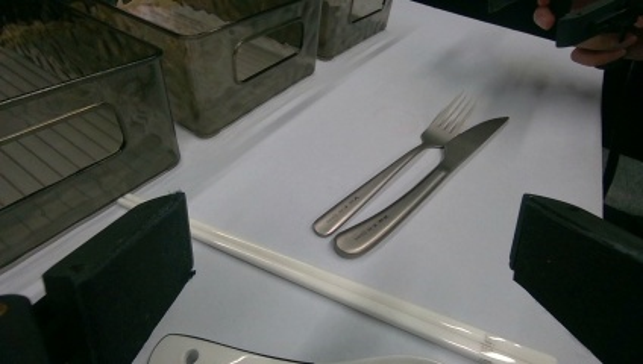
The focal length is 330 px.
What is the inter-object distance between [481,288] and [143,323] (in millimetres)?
175

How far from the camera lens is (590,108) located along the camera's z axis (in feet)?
1.144

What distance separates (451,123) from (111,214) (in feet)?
0.898

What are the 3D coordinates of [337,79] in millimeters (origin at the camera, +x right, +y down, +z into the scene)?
(16, -104, 333)

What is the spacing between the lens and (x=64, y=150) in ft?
0.687

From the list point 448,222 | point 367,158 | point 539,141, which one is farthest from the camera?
point 539,141

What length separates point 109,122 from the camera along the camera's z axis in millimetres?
238

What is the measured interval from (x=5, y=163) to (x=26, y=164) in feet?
0.035

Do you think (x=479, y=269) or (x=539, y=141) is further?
(x=539, y=141)

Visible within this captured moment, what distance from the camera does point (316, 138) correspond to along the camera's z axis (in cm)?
26.2

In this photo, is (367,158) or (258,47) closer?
(367,158)

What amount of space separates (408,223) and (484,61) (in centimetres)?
29.7

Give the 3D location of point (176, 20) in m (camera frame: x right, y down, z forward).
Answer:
(-0.172, -0.192, 0.387)

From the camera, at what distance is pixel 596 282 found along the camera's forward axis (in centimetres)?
6.4

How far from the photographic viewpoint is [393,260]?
0.191 m

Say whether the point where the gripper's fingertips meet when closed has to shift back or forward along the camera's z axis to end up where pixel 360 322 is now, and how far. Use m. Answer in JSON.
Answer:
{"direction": "forward", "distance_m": 0.050}

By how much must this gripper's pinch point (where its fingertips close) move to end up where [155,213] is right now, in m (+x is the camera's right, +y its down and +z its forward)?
(-0.047, -0.001, -0.040)

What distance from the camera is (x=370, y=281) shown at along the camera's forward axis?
0.180 m

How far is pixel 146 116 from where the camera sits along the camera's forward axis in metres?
0.189

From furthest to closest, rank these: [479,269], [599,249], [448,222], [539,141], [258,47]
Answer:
[258,47]
[539,141]
[448,222]
[479,269]
[599,249]

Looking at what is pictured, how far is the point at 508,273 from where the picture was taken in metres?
0.193

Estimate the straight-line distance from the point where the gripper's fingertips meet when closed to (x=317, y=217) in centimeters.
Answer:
9.6

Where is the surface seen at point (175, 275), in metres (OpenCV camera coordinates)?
(-0.036, 0.023, 0.080)

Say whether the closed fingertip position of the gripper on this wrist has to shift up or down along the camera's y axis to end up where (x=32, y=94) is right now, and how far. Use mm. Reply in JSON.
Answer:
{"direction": "up", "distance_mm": 44}

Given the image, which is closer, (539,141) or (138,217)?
(138,217)

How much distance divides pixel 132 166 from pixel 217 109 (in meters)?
0.071

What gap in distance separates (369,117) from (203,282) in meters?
0.194
